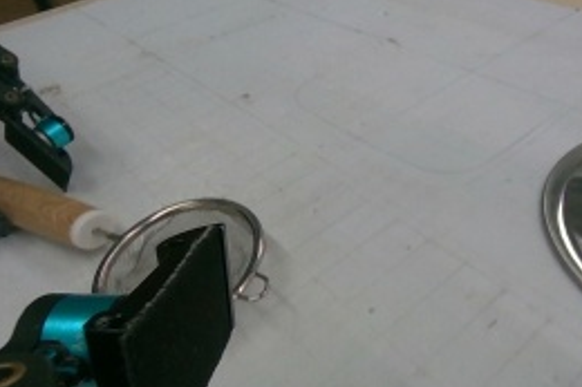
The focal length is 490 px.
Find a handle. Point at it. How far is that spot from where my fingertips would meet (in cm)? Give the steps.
Where the fingertips would meet: pixel (400, 269), depth ≈ 11.2 cm
Handle: pixel (41, 211), depth ≈ 21.6 cm
Forward = object depth - fingertip depth = 21.6 - 11.2 = 10.4 cm
Right of the fingertips ≈ -15.2 cm
Down from the fingertips ≈ -1.8 cm
Total distance = √(forward² + right² + down²) = √(10.4² + (-15.2)² + (-1.8)²) = 18.5 cm
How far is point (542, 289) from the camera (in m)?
0.183
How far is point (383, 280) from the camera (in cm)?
19.3
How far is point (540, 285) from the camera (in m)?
0.185
